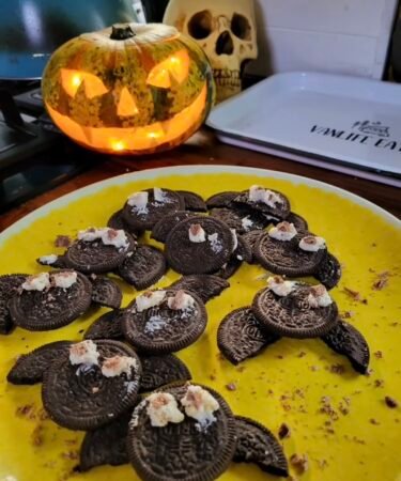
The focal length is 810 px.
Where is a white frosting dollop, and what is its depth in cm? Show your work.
Position in the image: (200, 405)
Opposite edges: (188, 386), (211, 422)
Span in the image = sqrt((211 - 188)^2 + (422 - 386)^2) = 43 px
Real span ≈ 1.8 cm
Depth = focal length * real span / span in the image = 810 * 1.8 / 43 = 33.9 cm
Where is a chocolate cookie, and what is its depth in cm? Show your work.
Position in the image: (91, 387)
Opposite edges: (46, 409), (139, 363)
Span in the image = sqrt((139 - 46)^2 + (409 - 363)^2) = 104 px
Real span ≈ 4.5 cm
Depth = focal length * real span / span in the image = 810 * 4.5 / 104 = 35.0 cm
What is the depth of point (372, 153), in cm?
50.8
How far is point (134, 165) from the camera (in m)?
0.517
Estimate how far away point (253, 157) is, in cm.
51.7
